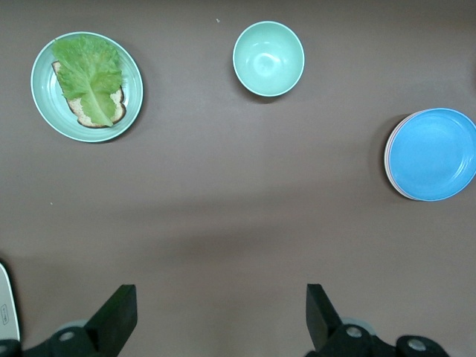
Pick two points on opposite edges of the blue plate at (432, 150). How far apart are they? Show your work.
Physical span ≈ 19.7 cm
Edges: (431, 108), (431, 200)
Span in pixels = 200 − 108 = 92 px
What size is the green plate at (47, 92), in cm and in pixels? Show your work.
Physical span ≈ 20.1 cm
Edges: (49, 123), (124, 49)
Span in pixels = √((124 − 49)² + (123 − 49)²) = 105 px
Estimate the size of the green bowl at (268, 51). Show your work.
Physical span ≈ 13.7 cm
Edges: (268, 21), (268, 96)
Span in pixels = 96 − 21 = 75 px
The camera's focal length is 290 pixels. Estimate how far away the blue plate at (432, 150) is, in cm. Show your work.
Depth = focal length × physical span / span in pixels = 290 × 19.7 / 92 = 62.1 cm
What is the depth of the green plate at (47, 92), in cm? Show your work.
Depth = focal length × physical span / span in pixels = 290 × 20.1 / 105 = 55.5 cm
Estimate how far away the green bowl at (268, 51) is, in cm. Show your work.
Depth = focal length × physical span / span in pixels = 290 × 13.7 / 75 = 53.0 cm
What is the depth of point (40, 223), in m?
0.584
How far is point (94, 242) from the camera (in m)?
0.599
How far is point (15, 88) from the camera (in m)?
0.545
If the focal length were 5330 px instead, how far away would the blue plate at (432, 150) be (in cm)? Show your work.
Depth = focal length × physical span / span in pixels = 5330 × 19.7 / 92 = 1141.3 cm
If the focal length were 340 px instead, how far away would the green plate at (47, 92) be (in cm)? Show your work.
Depth = focal length × physical span / span in pixels = 340 × 20.1 / 105 = 65.1 cm
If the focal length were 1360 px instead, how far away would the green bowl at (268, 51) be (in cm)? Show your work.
Depth = focal length × physical span / span in pixels = 1360 × 13.7 / 75 = 248.4 cm
